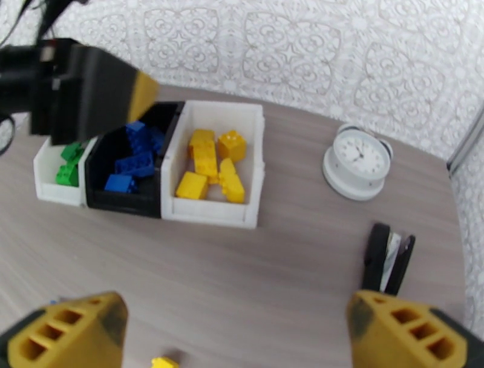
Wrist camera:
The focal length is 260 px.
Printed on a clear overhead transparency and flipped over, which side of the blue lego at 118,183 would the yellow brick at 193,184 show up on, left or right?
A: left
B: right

A

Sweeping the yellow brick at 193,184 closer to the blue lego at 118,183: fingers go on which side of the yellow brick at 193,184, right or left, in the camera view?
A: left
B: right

B

